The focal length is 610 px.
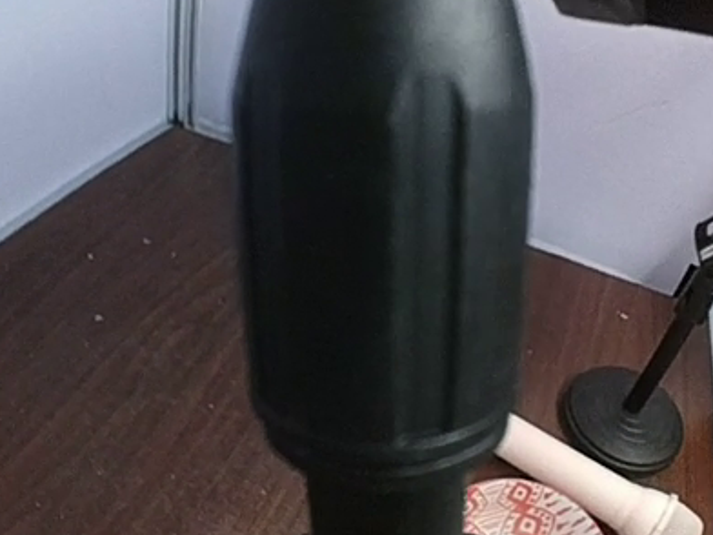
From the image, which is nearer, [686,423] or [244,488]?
[244,488]

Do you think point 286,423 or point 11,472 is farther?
point 11,472

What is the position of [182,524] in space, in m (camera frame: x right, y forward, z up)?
(-0.114, 0.365, -0.167)

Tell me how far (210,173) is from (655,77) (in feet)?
1.675

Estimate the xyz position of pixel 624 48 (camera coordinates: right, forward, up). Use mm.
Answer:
(279, 569, 228)

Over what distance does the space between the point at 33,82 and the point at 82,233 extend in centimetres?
16.9

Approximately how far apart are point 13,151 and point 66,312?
20.3 centimetres

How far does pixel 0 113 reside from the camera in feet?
1.749

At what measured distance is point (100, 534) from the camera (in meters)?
0.348

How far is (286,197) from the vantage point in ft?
0.146

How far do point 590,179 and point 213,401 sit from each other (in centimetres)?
47.5

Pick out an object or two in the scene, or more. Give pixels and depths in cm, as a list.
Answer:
- thick pole [384,230]: 4.3 cm

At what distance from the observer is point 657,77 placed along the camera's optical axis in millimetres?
570

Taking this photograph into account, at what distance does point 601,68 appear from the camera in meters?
0.591

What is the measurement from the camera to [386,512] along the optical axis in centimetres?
5.4

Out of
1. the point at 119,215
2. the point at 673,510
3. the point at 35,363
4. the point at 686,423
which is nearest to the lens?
the point at 673,510

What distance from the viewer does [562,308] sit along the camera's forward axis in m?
0.591

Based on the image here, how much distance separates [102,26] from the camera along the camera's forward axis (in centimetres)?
62.2
